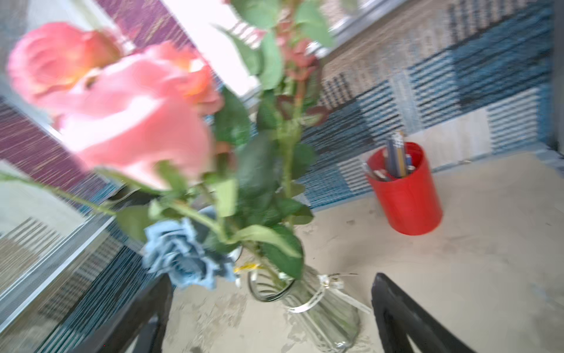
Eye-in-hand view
The horizontal and vertical correction to target the vase @ (330, 322) is 8.2 centimetres to the right and 25.7 centimetres down.
Along where the gripper points, the separation between its tips and the vase @ (330, 322) is 12.6 centimetres.
